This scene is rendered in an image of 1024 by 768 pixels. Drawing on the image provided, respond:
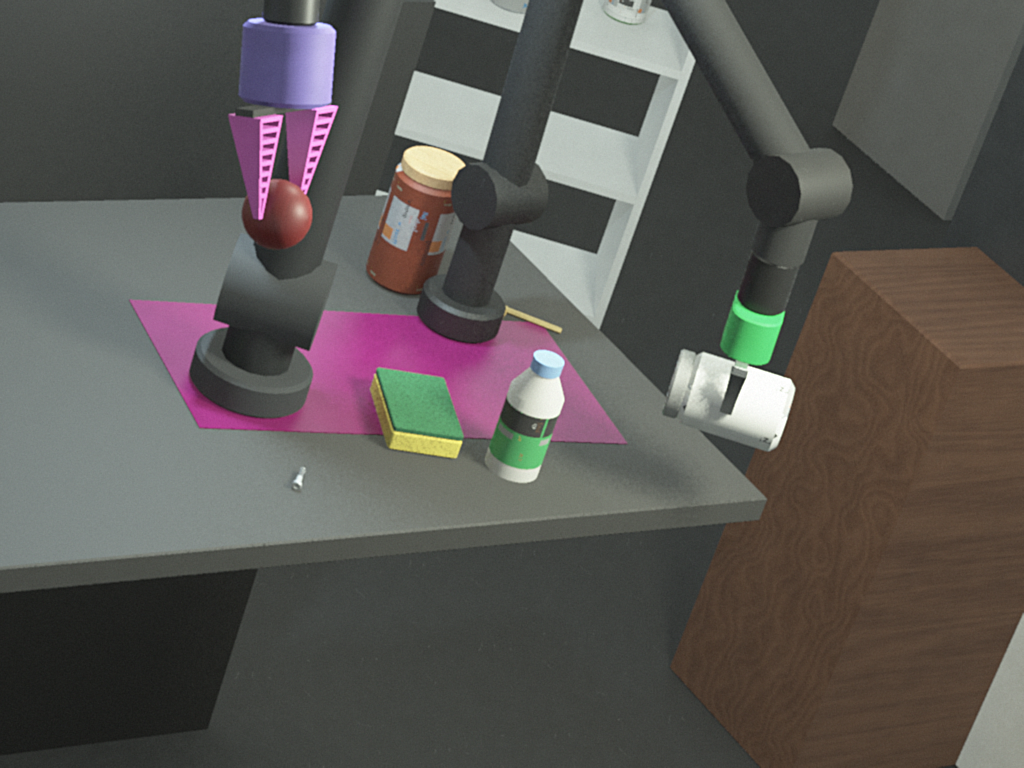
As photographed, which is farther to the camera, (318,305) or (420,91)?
(420,91)

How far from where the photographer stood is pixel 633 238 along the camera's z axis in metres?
5.896

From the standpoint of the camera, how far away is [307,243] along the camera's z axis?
123.17 inches

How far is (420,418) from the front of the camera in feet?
10.586

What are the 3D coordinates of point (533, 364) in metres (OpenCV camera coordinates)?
(0.020, -0.019, 3.193)

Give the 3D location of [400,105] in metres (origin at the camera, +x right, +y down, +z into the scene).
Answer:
(-0.128, -0.319, 3.852)

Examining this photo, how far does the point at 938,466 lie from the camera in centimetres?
431.0

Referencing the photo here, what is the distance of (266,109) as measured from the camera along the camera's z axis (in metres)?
2.651

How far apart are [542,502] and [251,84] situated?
2.276ft

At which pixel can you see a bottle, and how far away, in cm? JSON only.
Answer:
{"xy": [527, 420], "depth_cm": 320.0}

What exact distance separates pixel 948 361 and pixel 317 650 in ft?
3.073

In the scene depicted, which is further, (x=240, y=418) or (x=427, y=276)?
(x=427, y=276)

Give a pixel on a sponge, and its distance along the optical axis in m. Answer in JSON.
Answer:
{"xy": [416, 413], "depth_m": 3.233}

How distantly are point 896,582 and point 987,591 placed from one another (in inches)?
7.28

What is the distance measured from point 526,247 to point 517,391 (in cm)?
203.1

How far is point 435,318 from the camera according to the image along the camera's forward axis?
343.2 cm

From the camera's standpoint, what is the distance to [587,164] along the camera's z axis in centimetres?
503.0

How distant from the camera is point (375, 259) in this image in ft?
11.442

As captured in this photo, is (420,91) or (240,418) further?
(420,91)
